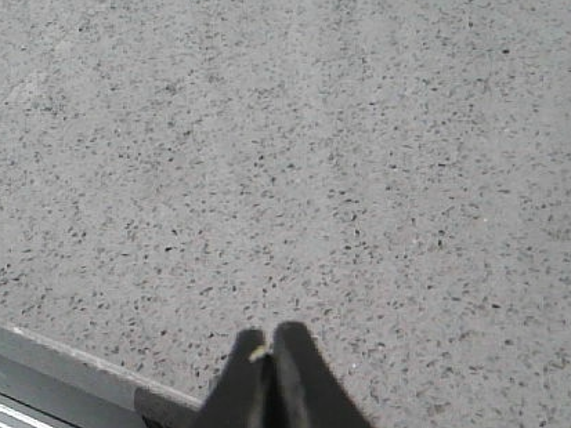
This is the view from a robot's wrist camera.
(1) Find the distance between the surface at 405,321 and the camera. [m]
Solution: 0.253
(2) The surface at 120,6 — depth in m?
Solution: 0.402
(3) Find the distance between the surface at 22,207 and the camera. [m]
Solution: 0.311
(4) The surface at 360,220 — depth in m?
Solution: 0.284
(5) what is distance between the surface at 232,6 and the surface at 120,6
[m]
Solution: 0.069
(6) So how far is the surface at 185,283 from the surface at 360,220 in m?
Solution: 0.076
